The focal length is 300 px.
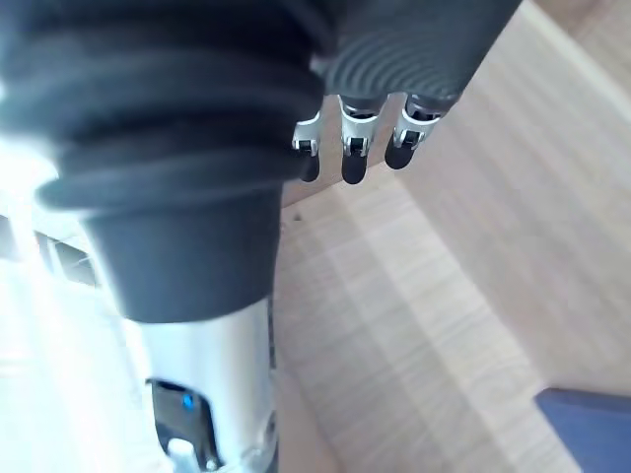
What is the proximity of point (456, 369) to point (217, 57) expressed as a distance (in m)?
0.450

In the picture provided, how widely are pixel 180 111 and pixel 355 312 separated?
1.292 feet

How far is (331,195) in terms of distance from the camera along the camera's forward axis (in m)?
0.474

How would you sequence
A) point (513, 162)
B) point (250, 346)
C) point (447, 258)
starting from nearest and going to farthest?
point (250, 346), point (513, 162), point (447, 258)

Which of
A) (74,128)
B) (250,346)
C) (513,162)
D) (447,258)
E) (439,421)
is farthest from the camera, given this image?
(447,258)

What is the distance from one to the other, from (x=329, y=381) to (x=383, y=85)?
372 millimetres

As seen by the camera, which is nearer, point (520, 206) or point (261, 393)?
point (261, 393)

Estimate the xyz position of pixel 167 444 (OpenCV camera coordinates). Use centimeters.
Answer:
(-3.5, 5.0, 7.4)

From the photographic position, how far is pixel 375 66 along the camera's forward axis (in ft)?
0.240

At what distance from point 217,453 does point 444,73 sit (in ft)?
0.385

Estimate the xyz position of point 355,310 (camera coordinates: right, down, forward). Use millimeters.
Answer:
(69, 89, 417)

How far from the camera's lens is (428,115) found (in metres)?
0.134

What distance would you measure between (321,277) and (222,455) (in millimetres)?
358

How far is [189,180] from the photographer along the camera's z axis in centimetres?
5.0

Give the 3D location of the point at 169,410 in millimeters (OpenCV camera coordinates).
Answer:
(-32, 38, 69)

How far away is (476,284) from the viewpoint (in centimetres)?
42.4

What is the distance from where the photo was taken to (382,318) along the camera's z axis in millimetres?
414

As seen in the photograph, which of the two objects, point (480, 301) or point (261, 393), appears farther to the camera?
point (480, 301)

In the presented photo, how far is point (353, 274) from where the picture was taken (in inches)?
17.11

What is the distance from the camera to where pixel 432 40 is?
2.88 inches

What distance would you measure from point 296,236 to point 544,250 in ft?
0.986

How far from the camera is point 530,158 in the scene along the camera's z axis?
0.280 meters

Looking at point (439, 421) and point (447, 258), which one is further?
point (447, 258)
